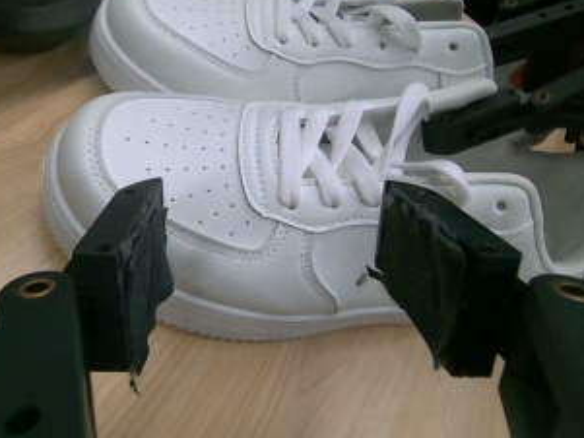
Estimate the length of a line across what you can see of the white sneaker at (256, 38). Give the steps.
Actual span ≈ 19.8 cm
Endpoints: (94, 30), (489, 51)
Apparent span = √((489 - 94)² + (51 - 30)²) = 396 px
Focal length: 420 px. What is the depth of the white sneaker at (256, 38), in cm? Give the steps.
Distance from the camera = focal length · actual span / apparent span = 420 · 19.8 / 396 = 21.0 cm
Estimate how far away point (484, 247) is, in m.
0.073
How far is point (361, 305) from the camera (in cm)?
18.6
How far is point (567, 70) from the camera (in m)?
0.214
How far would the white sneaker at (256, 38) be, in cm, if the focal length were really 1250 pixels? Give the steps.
Distance from the camera = focal length · actual span / apparent span = 1250 · 19.8 / 396 = 62.5 cm
